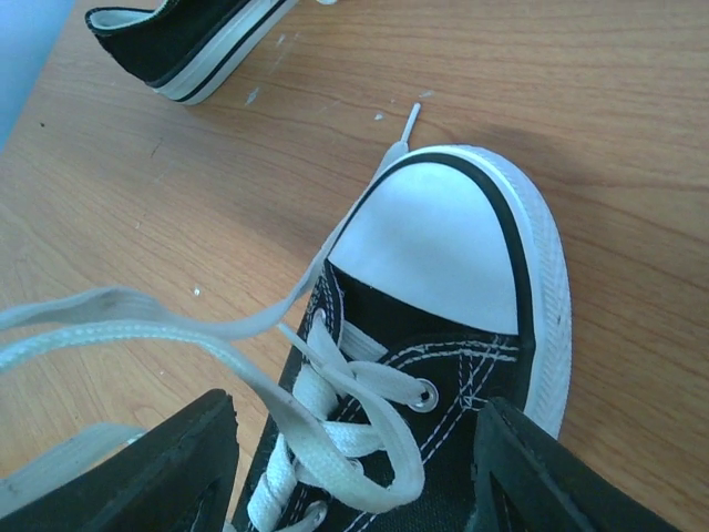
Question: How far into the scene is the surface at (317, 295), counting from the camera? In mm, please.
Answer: 147

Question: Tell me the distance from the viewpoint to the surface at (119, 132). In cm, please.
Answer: 35.5

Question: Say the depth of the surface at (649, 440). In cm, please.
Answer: 11.9

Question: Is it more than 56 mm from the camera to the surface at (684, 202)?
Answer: yes

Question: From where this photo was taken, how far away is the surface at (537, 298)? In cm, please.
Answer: 11.5

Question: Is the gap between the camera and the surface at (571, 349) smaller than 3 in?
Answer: no

